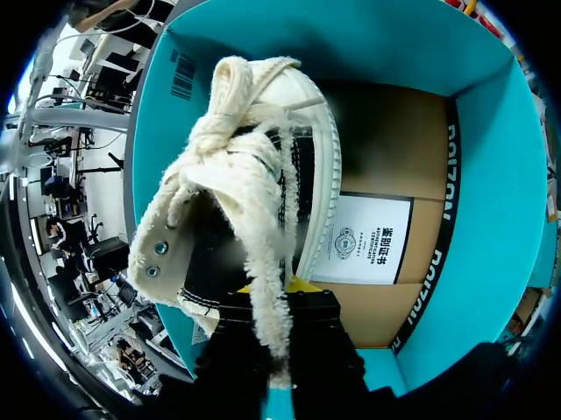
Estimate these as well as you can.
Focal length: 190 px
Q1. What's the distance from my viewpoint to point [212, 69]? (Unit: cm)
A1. Its depth is about 12.7 cm.

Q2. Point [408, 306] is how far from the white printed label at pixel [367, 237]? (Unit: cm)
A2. About 13.3 cm, straight-line.

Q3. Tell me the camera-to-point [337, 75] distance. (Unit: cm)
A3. Around 16.0 cm.

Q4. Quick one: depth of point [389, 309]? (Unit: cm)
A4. Depth: 19.8 cm.

